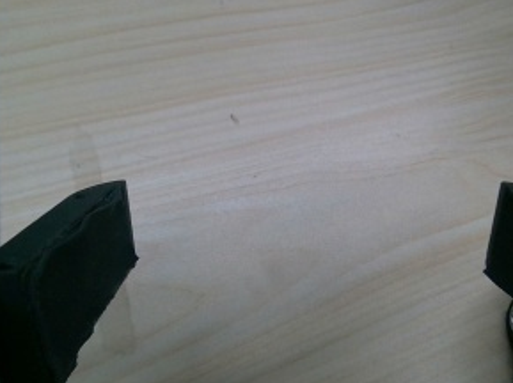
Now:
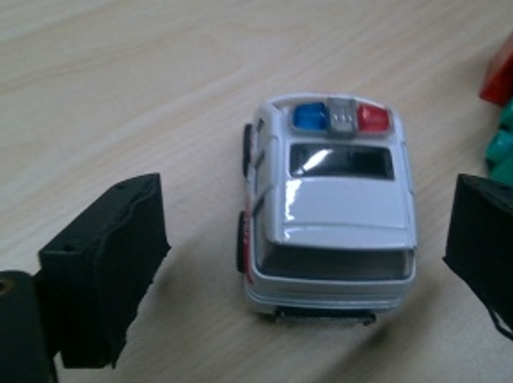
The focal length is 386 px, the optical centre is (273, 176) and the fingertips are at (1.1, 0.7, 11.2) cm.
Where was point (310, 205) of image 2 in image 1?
out of view
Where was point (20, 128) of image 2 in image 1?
[296, 231]
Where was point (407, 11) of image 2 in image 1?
out of view
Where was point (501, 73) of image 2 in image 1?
out of view
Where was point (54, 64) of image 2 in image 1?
[319, 169]
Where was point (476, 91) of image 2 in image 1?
out of view
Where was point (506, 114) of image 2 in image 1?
out of view
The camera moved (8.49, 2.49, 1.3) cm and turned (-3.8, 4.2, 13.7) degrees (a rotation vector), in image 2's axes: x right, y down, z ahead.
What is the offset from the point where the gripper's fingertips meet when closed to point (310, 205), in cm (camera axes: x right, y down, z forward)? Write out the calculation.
In image 1: out of view, so can't triangulate
Estimated depth: about 8.4 cm
Right of the camera = (x - centre x) * depth / focal length = (310 - 273) * 8.4 / 386 = 0.8 cm
Down from the camera = (y - centre y) * depth / focal length = (205 - 176) * 8.4 / 386 = 0.6 cm
From the fingertips = (right, down, depth) - fingertips = (0.8, 0.6, 8.4) - (1.1, 0.7, 11.2) = (-0.3, -0.1, -2.8) cm
If I closed now, would that point be between the fingertips? maybe
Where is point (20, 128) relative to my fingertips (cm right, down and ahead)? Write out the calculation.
In image 1: (296, 231)
Lens distortion: small
Without the rotation = (296, 231) rotated by (3.8, -4.2, -13.7) degrees = (277, 202)
Shift in x = 277 - 20 = 257 px
Pixels from centre = 277 - 273 = 4 px
Depth = (focal length * move right - pixels from centre * move ahead) / shift = (386 * 8.49 - 4 * 1.3) / 257 = (3277.14 - 5.2) / 257 = 3271.94 / 257 = 12.7 cm
Right of the camera = (x - centre x) * depth / focal length = (20 - 273) * 12.7 / 386 = -8.3 cm
Down from the camera = (y - centre y) * depth / focal length = (128 - 176) * 12.7 / 386 = -1.6 cm
From the fingertips = (right, down, depth) - fingertips = (-8.3, -1.6, 12.7) - (1.1, 0.7, 11.2) = (-9.4, -2.3, 1.5) cm
If I closed now, would that point be between the fingertips? no
